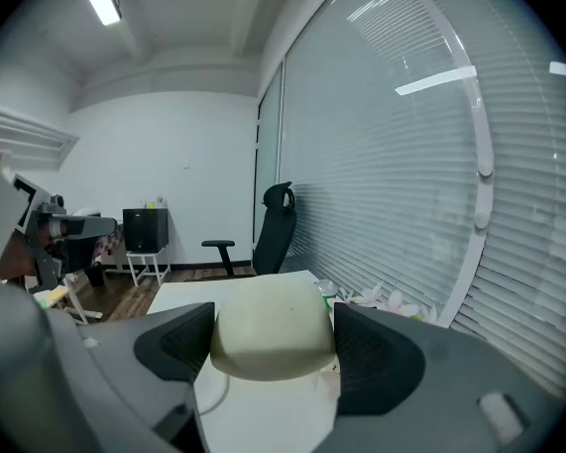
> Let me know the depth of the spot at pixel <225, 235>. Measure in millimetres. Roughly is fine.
2002
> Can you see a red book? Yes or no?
No.
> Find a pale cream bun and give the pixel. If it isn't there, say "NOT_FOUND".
<271, 333>
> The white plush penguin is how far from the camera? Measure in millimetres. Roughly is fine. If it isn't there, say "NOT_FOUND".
NOT_FOUND
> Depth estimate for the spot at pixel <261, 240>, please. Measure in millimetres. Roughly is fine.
1036
